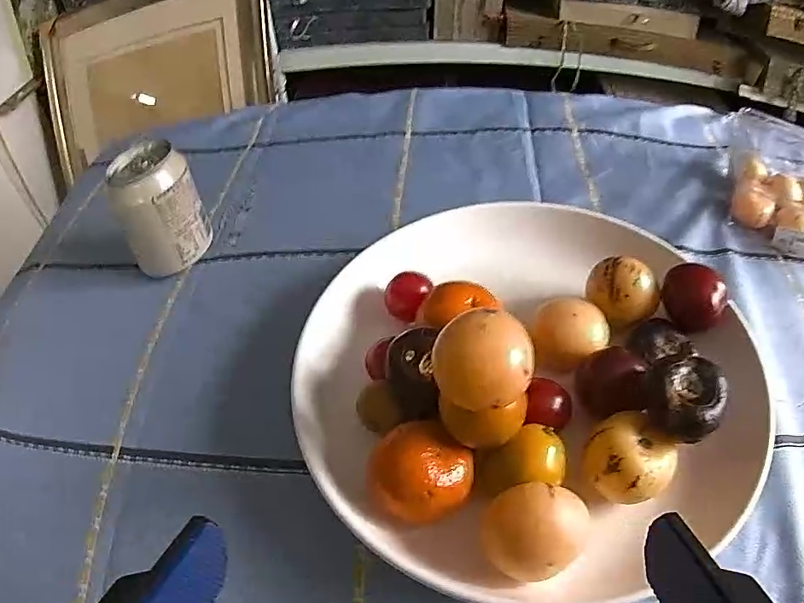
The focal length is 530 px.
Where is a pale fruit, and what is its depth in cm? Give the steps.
Position in the image: (536, 528)
Endpoints: (496, 567), (571, 492)
Size in pixels = √((571 − 496)² + (567 − 492)²) = 106 px
Actual size ≈ 4.3 cm
Depth = focal length × actual size / size in pixels = 530 × 4.3 / 106 = 21.5 cm
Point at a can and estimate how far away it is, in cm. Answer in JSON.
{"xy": [152, 189], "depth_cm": 29.7}
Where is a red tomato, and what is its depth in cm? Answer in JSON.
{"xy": [692, 289], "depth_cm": 26.7}
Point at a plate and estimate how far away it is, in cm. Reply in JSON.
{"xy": [531, 251], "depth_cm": 33.8}
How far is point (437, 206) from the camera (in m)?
0.39
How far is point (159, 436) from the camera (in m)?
0.28
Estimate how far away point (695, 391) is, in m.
0.22
